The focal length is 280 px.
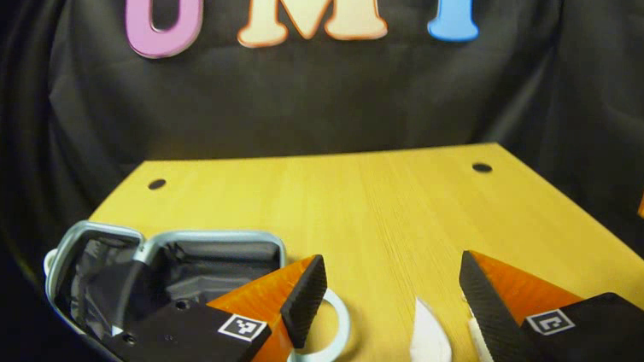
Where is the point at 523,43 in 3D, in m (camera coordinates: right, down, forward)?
(0.545, -0.424, 0.509)

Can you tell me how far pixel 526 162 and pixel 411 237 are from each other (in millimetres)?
683

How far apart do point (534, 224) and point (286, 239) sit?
1.388 feet

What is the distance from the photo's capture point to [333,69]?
0.595m

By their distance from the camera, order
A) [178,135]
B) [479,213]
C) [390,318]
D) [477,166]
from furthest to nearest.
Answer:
[178,135] → [477,166] → [479,213] → [390,318]

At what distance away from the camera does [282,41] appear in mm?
550

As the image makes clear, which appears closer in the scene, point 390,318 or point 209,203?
point 390,318

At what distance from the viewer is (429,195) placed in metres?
0.492

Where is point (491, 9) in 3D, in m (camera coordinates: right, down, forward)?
(0.407, -0.488, 0.459)

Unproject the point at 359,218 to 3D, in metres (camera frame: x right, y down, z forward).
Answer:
(0.061, 0.075, 0.462)

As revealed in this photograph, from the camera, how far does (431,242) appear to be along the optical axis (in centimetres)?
39.1

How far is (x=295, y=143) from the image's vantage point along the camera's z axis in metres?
0.743

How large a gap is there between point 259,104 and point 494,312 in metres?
0.686

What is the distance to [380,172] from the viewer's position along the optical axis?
1.920 feet

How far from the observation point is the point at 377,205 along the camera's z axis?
1.601 feet

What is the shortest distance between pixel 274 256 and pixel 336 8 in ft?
1.840

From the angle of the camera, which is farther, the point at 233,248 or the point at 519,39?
the point at 519,39

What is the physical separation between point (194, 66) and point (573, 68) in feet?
3.649

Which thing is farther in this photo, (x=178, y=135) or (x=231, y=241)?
(x=178, y=135)

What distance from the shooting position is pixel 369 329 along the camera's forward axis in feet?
0.925

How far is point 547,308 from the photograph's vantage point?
0.064m

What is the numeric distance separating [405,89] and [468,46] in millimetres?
214

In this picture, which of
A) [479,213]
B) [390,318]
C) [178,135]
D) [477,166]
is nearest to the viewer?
[390,318]
